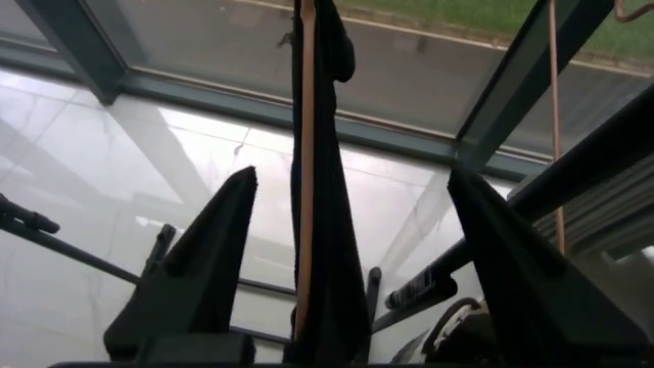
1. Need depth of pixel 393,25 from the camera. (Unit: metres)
It's 0.909 m away.
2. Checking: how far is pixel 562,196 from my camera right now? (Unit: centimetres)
18.3 cm or so.
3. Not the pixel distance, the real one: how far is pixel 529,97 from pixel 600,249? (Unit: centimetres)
Best guess: 61.1 cm.
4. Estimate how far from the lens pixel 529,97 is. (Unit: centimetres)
82.7 cm or so.
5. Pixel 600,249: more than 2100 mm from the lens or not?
no
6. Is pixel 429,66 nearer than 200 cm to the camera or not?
yes
